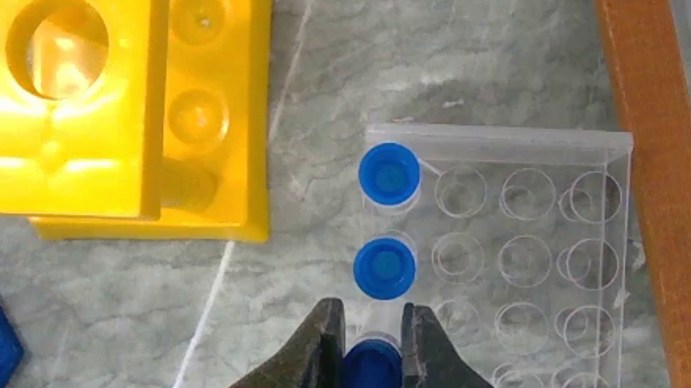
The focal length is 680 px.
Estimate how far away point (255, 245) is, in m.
0.228
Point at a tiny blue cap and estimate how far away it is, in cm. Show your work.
Pixel: (390, 168)
Opposite edges: (358, 174), (420, 174)
Apparent size = 420 − 358 = 62 px
Actual size ≈ 1.2 cm
Depth = focal length × actual size ÷ apparent size = 680 × 1.2 ÷ 62 = 13.2 cm
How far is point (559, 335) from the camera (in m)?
0.222
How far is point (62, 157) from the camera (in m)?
0.138
